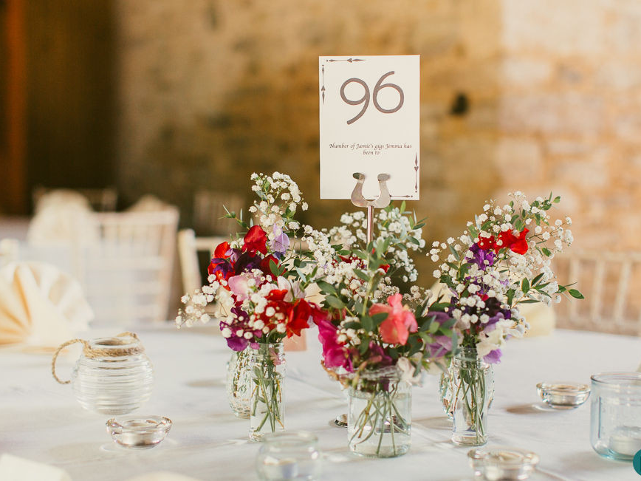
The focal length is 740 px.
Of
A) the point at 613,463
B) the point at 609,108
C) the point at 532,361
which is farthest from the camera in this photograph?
the point at 609,108

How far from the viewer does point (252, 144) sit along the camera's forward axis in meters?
4.74

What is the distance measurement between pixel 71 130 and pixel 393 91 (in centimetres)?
634

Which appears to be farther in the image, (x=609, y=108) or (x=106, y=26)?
(x=106, y=26)

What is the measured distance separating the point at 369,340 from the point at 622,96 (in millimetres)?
2665

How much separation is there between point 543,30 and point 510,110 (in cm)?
35

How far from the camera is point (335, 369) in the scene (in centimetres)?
94

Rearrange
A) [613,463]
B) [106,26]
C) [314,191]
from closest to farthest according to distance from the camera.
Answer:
[613,463] < [314,191] < [106,26]

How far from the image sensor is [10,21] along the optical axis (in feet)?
22.1

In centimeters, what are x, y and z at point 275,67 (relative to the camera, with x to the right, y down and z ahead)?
(-28, -105, 448)

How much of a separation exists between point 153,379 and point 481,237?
1.99 ft

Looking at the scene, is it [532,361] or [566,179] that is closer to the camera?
[532,361]

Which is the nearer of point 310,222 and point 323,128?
point 323,128

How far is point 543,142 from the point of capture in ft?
10.4

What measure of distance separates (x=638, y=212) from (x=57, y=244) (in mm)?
2660

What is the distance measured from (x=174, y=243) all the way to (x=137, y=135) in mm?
2710

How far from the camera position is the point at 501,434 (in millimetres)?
1086

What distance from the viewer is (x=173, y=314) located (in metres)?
4.46

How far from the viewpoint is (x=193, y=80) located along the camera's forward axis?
17.6ft

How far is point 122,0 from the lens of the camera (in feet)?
21.2

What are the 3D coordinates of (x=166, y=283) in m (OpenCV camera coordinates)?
(-0.76, 0.21, 3.63)

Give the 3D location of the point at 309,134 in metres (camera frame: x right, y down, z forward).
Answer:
(-0.07, -0.61, 4.25)

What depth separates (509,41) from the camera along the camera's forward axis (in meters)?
3.10
